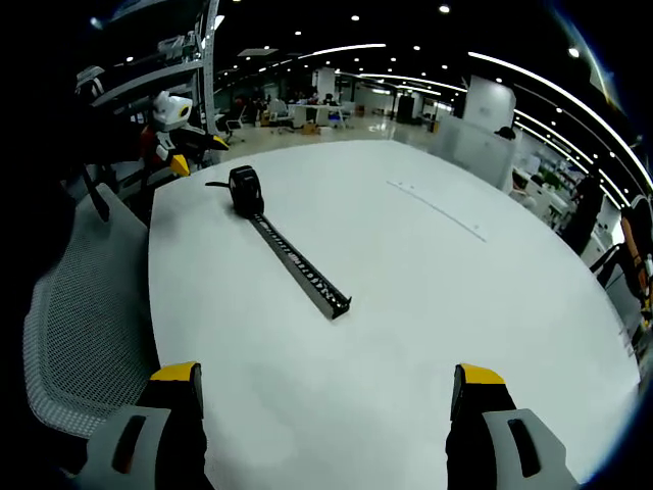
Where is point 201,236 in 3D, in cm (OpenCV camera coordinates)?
(-21.2, -3.7, 31.6)

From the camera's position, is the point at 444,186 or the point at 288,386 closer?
the point at 288,386

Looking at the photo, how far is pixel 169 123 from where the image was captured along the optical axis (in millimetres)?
270

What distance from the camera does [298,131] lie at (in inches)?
150.82

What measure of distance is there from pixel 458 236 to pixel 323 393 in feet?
1.218

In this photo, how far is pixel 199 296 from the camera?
0.770 feet

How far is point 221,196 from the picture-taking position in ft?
1.347

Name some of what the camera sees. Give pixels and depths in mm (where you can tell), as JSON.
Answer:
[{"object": "mesh chair", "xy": [77, 327]}, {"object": "case", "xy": [246, 188], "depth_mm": 344}, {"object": "blade", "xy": [298, 260], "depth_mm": 284}]

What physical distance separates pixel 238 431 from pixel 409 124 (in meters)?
6.266

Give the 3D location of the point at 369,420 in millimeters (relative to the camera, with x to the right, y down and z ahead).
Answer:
(38, 149, 156)

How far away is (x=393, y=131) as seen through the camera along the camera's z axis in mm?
4003

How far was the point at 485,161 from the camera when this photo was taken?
80.7 cm

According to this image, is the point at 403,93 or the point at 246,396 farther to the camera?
the point at 403,93

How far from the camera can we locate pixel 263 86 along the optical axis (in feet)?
12.749

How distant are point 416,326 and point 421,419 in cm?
11.0

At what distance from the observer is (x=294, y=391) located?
0.565 feet

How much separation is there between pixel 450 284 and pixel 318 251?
0.202 metres

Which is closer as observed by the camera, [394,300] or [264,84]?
[394,300]
